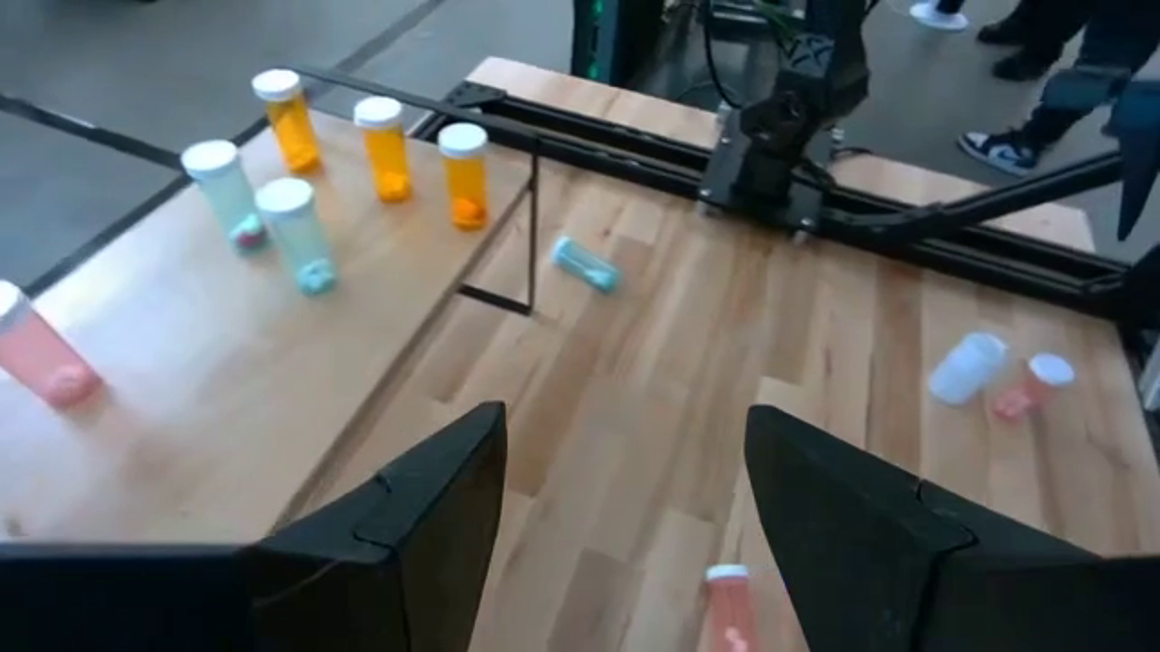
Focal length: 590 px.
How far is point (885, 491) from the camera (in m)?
0.072
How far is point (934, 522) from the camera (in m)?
0.065
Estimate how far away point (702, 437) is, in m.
0.451
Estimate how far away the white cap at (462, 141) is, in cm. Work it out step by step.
Real size ≈ 2.6 cm
Edge pixels: (439, 141), (486, 141)
Size in pixels = 486 − 439 = 47 px
Distance = focal length × real size / size in pixels = 590 × 2.6 / 47 = 32.6 cm
